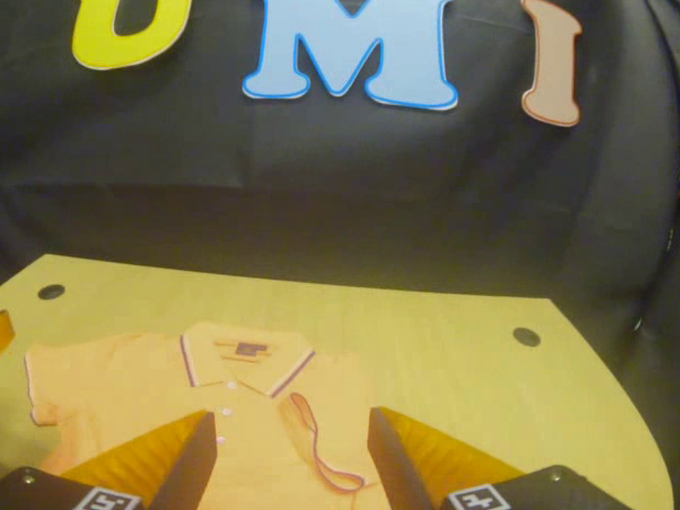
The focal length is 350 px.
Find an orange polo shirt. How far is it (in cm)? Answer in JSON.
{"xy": [170, 372], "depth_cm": 39.8}
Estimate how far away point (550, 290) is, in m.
0.604
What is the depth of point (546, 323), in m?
0.515
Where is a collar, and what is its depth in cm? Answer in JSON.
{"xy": [258, 358], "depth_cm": 43.4}
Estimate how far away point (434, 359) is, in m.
0.449
